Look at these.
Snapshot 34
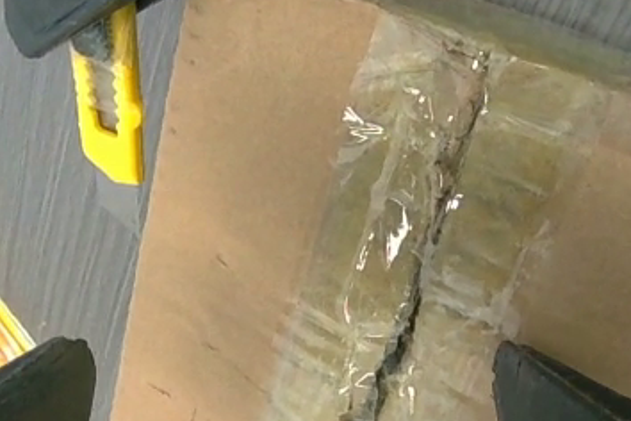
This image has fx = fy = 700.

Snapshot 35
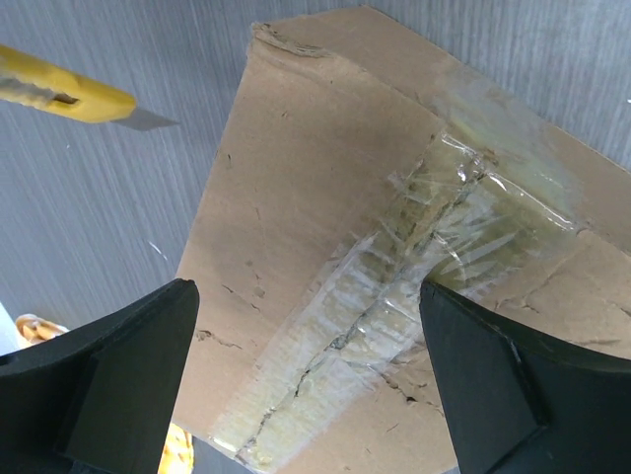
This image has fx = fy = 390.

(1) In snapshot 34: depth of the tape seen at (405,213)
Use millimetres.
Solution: 153 millimetres
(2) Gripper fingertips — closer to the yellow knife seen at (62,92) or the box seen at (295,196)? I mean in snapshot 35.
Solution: the box
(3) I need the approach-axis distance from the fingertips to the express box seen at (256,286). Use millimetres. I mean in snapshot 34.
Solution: 31 millimetres
